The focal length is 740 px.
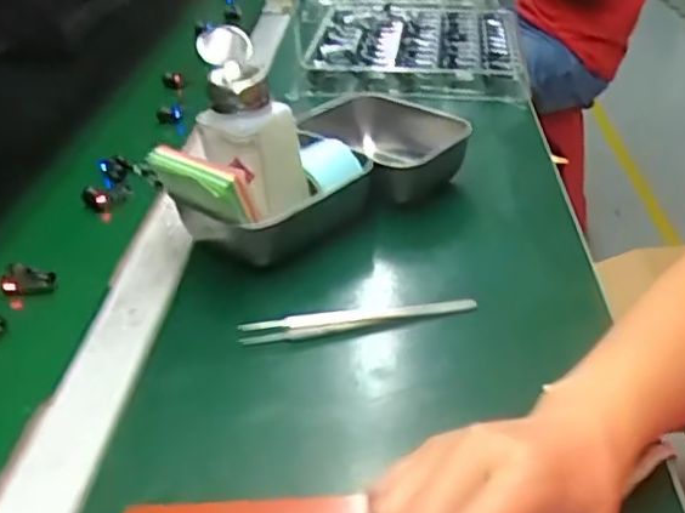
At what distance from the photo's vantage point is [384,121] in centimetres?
67.3

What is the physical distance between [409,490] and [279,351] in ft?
0.673

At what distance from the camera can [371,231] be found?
57.8 cm

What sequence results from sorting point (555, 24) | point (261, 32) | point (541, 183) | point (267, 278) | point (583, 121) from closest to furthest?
point (267, 278) → point (541, 183) → point (261, 32) → point (555, 24) → point (583, 121)

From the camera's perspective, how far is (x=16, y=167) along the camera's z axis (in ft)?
4.645

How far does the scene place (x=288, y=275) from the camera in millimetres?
531

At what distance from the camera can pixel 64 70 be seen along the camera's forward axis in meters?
1.018

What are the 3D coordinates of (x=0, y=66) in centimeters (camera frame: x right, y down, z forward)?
(-41.1, -23.1, 96.1)

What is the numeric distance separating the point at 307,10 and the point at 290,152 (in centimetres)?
56.5

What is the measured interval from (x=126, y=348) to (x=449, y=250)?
0.241 meters

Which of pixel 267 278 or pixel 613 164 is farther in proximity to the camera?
pixel 613 164

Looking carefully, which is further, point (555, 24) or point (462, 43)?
point (555, 24)

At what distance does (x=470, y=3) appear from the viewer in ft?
3.261

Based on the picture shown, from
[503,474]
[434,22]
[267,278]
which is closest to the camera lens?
[503,474]

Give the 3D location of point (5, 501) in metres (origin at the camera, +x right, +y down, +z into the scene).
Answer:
(-0.170, 0.126, 0.396)

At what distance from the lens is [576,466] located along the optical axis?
0.272 meters

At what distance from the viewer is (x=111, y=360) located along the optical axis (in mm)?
465

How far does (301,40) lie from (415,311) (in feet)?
1.988

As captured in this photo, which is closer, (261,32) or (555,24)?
(261,32)

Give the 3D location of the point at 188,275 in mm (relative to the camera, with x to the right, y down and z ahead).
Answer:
(-105, 14, 529)

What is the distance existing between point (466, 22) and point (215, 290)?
23.10 inches

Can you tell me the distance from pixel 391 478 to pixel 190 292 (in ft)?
0.855

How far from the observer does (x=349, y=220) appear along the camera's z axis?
1.844 feet
